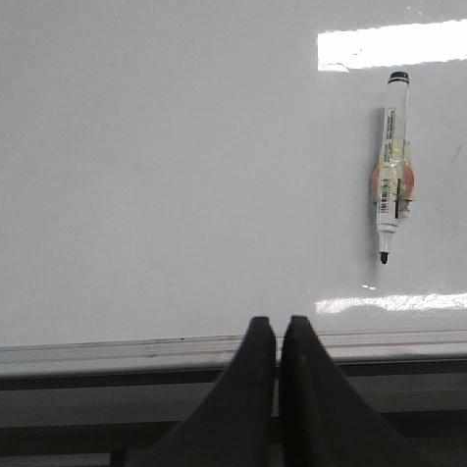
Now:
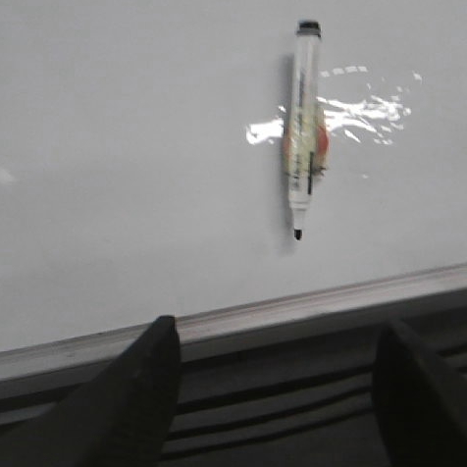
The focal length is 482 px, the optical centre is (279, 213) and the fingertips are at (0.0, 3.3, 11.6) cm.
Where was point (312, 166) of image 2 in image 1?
[399, 193]
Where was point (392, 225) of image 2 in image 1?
out of view
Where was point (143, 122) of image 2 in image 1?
[249, 151]
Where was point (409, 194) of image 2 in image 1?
out of view
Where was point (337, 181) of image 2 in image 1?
[421, 219]
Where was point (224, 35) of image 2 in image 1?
[324, 90]
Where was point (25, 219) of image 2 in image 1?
[136, 219]
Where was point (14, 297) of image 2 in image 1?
[111, 290]
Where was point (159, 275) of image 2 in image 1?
[245, 287]
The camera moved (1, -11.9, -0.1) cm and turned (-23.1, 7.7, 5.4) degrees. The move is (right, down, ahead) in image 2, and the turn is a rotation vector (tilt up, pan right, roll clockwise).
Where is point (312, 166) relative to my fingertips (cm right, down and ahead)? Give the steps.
In image 1: (399, 193)
Lens distortion: small
Corrected for the turn = (399, 193) rotated by (23.1, -7.7, -5.4) degrees = (328, -23)
Disparity in y = -23 − 166 = -189 px
Pixels from centre = -23 − 213 = -236 px
Depth = (focal length × move down − pixels from centre × move ahead) ÷ disparity = (482 × (-11.9) − (-236) × (-0.1)) ÷ (-189) = (-5735.8 − 23.6) ÷ (-189) = -5759.4 ÷ (-189) = 30.5 cm
Right of the camera = (x − centre x) × depth ÷ focal length = (312 − 279) × 30.5 ÷ 482 = 2.1 cm
Down from the camera = (y − centre y) × depth ÷ focal length = (166 − 213) × 30.5 ÷ 482 = -3.0 cm
Offset = (right, down, depth) − fingertips = (2.1, -3.0, 30.5) − (0.0, 3.3, 11.6) = (2.1, -6.3, 18.9) cm
Would the fingertips close on that exact spot? no
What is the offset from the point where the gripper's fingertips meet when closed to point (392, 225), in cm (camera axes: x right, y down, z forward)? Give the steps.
In image 1: out of view, so can't triangulate
Depth by eye ≈ 33.9 cm
Right of the camera = (x − centre x) × depth ÷ focal length = (392 − 279) × 33.9 ÷ 482 = 7.9 cm
Down from the camera = (y − centre y) × depth ÷ focal length = (225 − 213) × 33.9 ÷ 482 = 0.8 cm
Offset = (right, down, depth) − fingertips = (7.9, 0.8, 33.9) − (0.0, 3.3, 11.6) = (7.9, -2.5, 22.3) cm
Would the fingertips close on that exact spot? no
